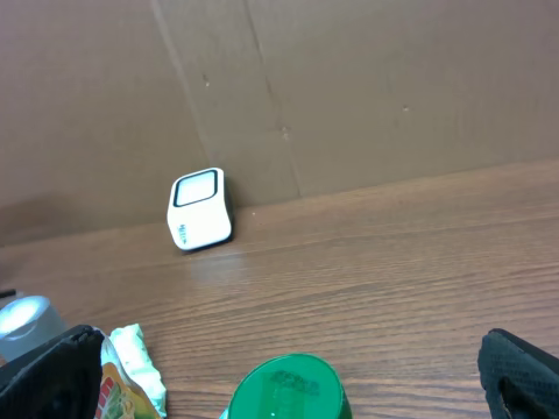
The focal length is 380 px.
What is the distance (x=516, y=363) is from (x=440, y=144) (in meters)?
0.543

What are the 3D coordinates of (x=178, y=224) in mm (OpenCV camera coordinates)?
(-147, 21, 565)

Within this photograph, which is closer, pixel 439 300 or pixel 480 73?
pixel 439 300

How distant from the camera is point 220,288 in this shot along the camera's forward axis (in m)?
0.476

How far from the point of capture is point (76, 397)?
84 millimetres

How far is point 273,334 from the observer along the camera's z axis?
374 millimetres

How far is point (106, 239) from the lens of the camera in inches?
29.55

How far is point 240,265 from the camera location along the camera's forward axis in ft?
1.681

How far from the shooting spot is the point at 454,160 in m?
0.570

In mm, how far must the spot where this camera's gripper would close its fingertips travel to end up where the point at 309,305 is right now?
310

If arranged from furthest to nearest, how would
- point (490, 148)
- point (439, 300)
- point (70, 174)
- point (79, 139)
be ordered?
1. point (70, 174)
2. point (79, 139)
3. point (490, 148)
4. point (439, 300)

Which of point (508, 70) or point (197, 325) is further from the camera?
point (508, 70)

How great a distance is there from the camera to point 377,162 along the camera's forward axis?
1.974ft

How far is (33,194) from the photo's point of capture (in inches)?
32.47

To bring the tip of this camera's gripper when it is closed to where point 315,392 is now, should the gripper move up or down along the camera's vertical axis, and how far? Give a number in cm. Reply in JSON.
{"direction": "down", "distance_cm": 6.5}

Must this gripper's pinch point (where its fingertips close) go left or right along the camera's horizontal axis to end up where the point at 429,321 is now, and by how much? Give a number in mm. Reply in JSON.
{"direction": "right", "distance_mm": 128}

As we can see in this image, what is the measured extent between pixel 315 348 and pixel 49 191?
2.335ft

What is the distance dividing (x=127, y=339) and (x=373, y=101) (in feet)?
1.473

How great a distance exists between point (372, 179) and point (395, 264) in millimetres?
233

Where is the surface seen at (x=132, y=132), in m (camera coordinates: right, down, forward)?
(-0.262, -0.139, 0.688)

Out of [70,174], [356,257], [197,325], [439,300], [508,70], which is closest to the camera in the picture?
[439,300]

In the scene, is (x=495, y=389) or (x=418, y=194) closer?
(x=495, y=389)

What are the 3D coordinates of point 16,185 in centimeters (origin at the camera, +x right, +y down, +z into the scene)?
(-55.4, -5.1, 82.3)

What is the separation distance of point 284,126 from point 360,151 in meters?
0.129

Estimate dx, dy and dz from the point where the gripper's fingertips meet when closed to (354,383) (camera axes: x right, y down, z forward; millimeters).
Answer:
(55, 104, 201)

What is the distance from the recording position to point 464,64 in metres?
0.507

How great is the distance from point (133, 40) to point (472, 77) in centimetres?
51.6
